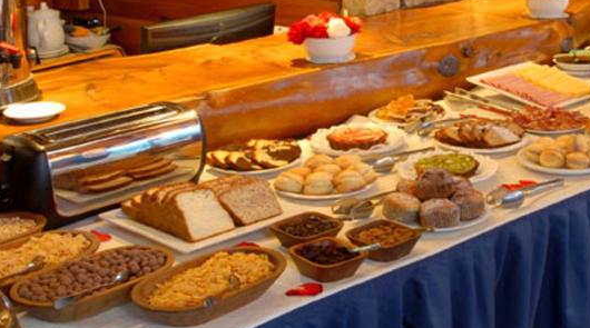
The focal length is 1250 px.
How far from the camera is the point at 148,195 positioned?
2670 mm

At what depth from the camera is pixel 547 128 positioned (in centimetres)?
332

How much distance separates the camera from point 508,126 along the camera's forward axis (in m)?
3.33

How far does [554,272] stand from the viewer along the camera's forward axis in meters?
2.77

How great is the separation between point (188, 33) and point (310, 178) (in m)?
1.07

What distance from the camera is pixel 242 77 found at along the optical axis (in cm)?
331

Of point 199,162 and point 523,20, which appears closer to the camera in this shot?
point 199,162

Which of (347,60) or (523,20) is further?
(523,20)

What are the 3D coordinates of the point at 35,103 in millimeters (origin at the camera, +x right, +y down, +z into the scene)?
(-592, -140, 2969)

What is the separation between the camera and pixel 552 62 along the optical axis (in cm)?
430

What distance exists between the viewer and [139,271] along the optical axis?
2.37 meters

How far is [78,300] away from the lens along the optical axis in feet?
7.36

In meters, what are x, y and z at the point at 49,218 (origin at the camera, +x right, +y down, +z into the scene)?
(-0.50, 0.11, 2.67)

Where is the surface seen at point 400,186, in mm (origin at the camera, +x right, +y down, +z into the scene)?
(241, 51, 2860)

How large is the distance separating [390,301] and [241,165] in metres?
0.73

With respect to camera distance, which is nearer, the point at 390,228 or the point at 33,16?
the point at 390,228

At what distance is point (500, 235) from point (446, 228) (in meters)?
0.13

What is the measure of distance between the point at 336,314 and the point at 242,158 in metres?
0.82

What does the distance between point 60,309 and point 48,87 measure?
1.14 m

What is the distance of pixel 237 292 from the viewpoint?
2.23 meters

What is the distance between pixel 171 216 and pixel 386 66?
46.4 inches

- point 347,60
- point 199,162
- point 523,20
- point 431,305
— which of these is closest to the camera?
point 431,305

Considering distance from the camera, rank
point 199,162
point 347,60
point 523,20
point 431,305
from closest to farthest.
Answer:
point 431,305 → point 199,162 → point 347,60 → point 523,20
